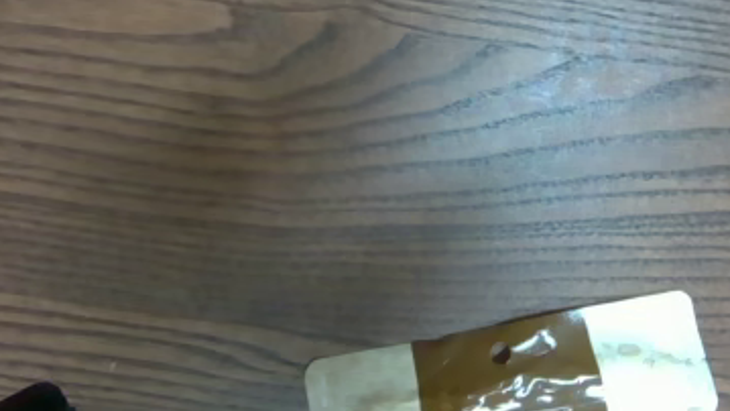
Prompt: Would the spot at (306, 17) be more than 100 mm from the camera in this shot? Format: JSON
Response: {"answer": true}

Prompt: What is the distance between the camera and the spot at (354, 161), in mm? Roughly is fine. Format: JSON
Response: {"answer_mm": 257}

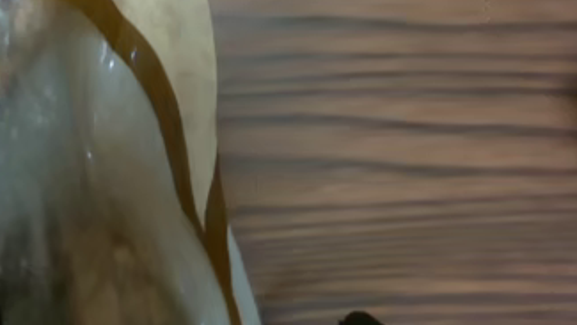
Prompt: Would the spot at (47, 48) be more than 200 mm from the camera in this shot? Format: JSON
Response: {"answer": false}

Prompt: What is the distance between the camera and the spot at (469, 0), in mm? Roughly is fine. Format: JSON
Response: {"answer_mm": 140}

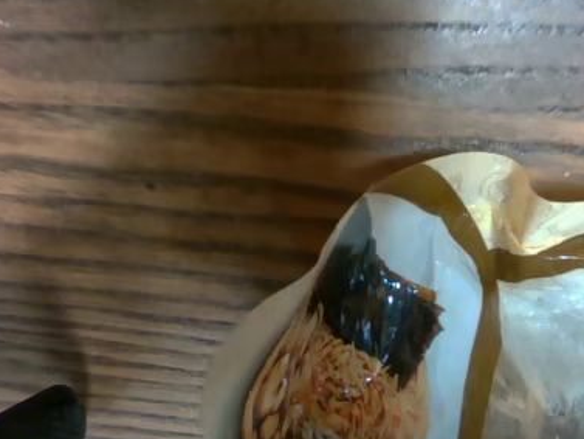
Prompt: Would the spot at (419, 25) be more than 170 mm from the camera in this shot? Format: JSON
Response: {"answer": false}

Prompt: What is the distance between the camera and the spot at (58, 264), in mm? Roughly is fine. Format: JSON
Response: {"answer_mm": 95}

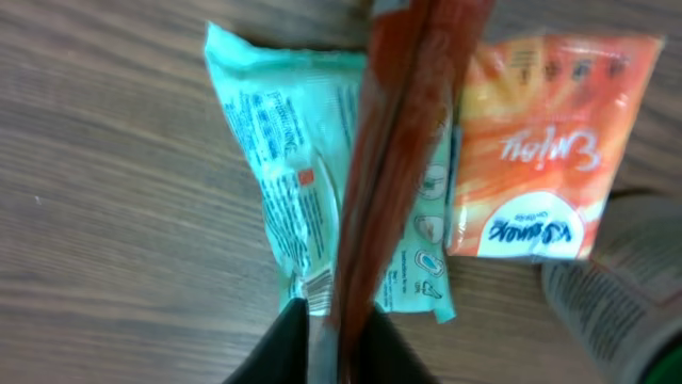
Prompt: Would the spot at (633, 165) be more than 90 mm from the camera in this shot? Format: JSON
Response: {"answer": true}

Prompt: What is the distance between the camera and the spot at (87, 283), in mm? Roughly is fine. Format: JSON
Response: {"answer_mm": 177}

